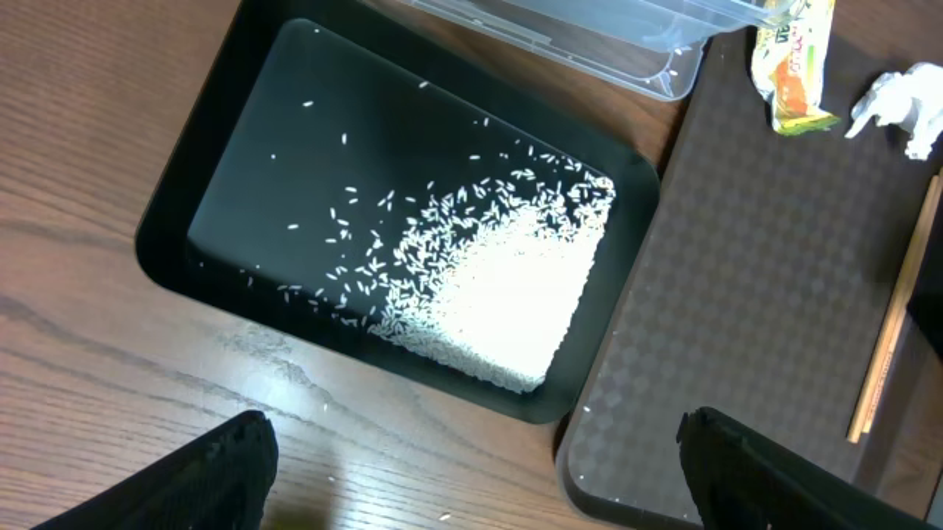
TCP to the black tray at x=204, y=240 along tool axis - 0.20 m
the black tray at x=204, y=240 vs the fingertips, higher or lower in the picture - higher
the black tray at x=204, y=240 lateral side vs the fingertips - left
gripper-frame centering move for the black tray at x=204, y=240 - left: 0.17 m; down: 0.04 m
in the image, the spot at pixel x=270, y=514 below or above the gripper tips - below
